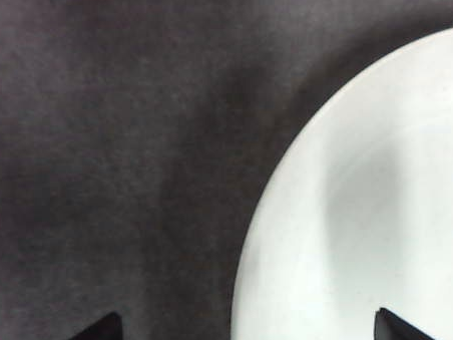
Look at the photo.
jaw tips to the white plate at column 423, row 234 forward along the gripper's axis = 5.7 cm
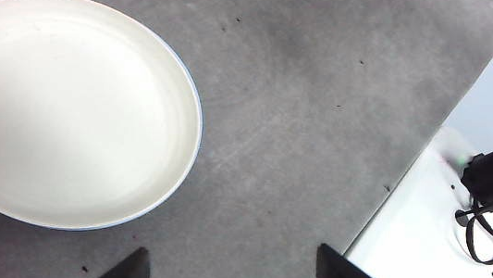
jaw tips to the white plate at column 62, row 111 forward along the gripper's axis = 22.8 cm
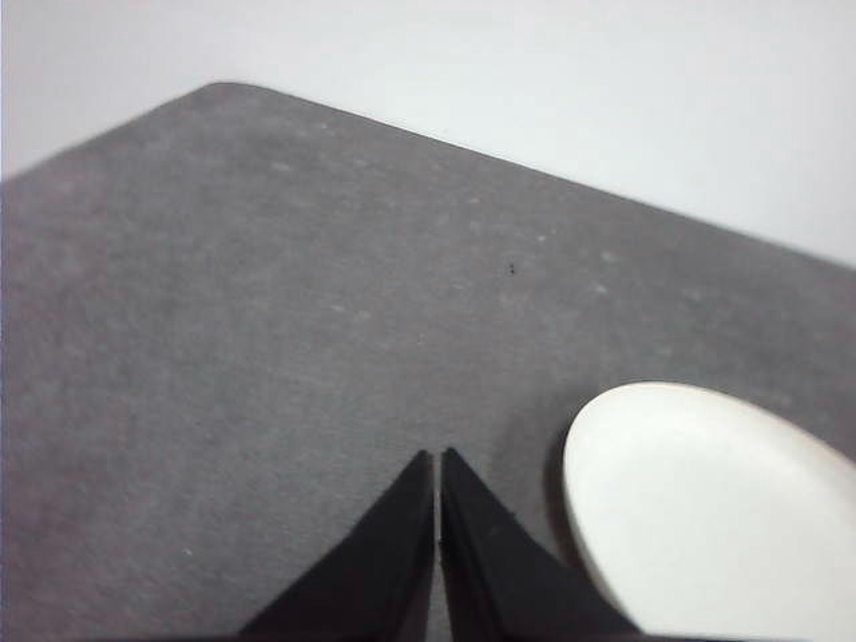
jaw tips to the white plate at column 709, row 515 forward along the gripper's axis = 15.1 cm
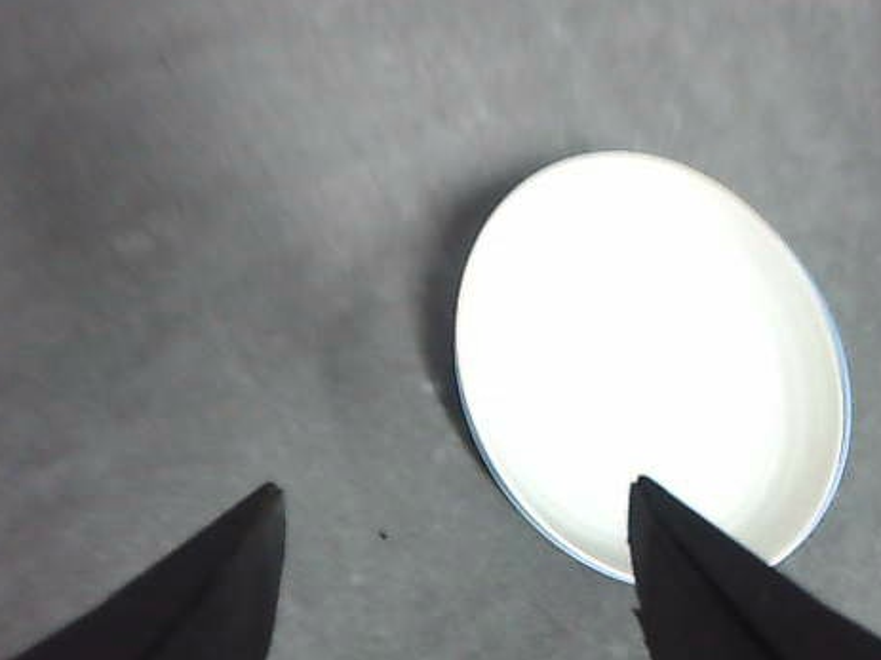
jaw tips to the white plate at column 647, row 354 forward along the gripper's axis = 29.1 cm
